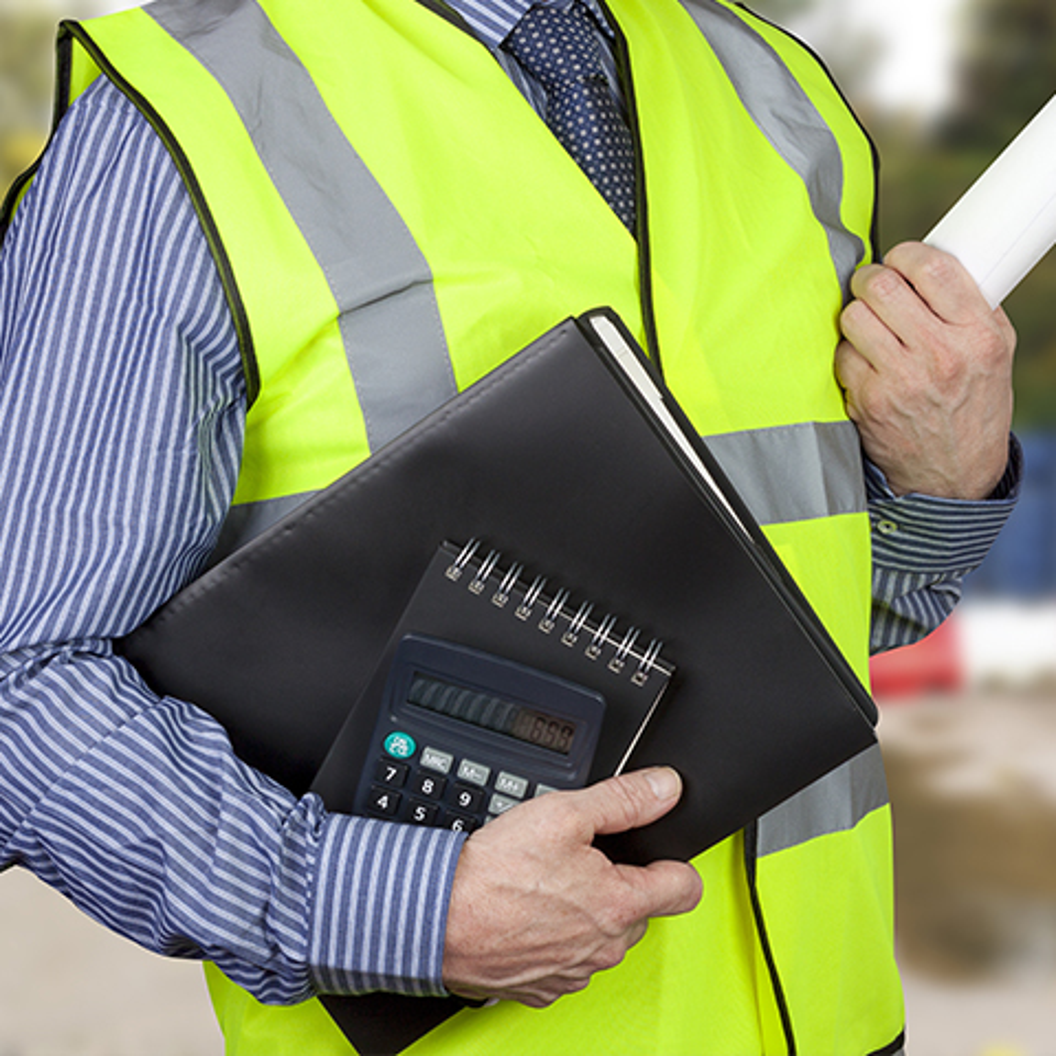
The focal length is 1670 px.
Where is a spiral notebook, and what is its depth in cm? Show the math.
Pixel: (524, 641)
Endpoints: (375, 672), (656, 641)
Size in the image = sqrt((656 - 375)^2 + (672 - 641)^2) = 283 px
Physical size: about 14.7 cm
Distance = focal length * physical size / size in the image = 1670 * 14.7 / 283 = 86.7 cm
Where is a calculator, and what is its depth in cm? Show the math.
Pixel: (474, 738)
Endpoints: (368, 755), (603, 713)
Size in the image = sqrt((603 - 368)^2 + (755 - 713)^2) = 239 px
Physical size: about 12.5 cm
Distance = focal length * physical size / size in the image = 1670 * 12.5 / 239 = 87.3 cm
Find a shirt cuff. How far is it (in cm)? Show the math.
Pixel: (381, 907)
Endpoints: (368, 991), (392, 823)
Size in the image = sqrt((392 - 368)^2 + (991 - 823)^2) = 170 px
Physical size: about 8.5 cm
Distance = focal length * physical size / size in the image = 1670 * 8.5 / 170 = 83.5 cm
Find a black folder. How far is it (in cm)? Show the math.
Pixel: (568, 522)
Endpoints: (119, 647), (806, 601)
Size in the image = sqrt((806 - 119)^2 + (647 - 601)^2) = 689 px
Physical size: about 35.9 cm
Distance = focal length * physical size / size in the image = 1670 * 35.9 / 689 = 87.0 cm
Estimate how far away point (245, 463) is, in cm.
92.5
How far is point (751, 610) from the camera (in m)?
0.864
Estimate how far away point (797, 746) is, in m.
0.873
